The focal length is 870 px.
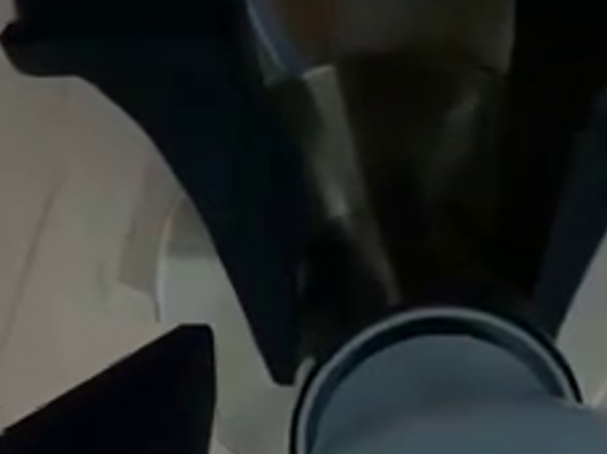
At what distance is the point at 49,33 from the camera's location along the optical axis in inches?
4.46

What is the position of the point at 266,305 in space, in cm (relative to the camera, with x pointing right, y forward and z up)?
(-0.6, 14.9, -1.3)

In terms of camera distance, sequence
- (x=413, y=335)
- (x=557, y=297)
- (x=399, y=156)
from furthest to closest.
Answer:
(x=399, y=156)
(x=557, y=297)
(x=413, y=335)

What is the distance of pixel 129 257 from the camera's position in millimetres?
206

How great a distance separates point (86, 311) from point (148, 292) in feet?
0.05

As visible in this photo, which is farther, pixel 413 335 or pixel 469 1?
pixel 469 1

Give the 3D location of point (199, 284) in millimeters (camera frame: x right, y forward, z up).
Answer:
(-24, 203, -13)

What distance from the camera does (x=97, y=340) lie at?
211 mm

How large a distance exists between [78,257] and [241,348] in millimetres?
44

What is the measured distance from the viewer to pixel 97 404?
83 mm

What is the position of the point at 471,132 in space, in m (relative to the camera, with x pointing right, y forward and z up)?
(0.035, 0.178, 0.020)

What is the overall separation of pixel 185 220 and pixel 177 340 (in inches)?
3.91

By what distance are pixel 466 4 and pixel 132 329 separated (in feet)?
0.35

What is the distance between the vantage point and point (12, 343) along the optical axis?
0.21m

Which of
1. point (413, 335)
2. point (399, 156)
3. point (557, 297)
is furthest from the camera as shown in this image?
point (399, 156)

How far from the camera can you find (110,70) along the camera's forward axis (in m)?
0.12

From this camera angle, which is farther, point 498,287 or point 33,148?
point 33,148

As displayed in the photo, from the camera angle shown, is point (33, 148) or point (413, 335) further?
point (33, 148)

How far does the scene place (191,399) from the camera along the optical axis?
0.10 metres

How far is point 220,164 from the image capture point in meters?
0.13

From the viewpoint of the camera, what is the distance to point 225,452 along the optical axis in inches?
8.38

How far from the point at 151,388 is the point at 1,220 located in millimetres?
133

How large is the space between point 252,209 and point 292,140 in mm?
49
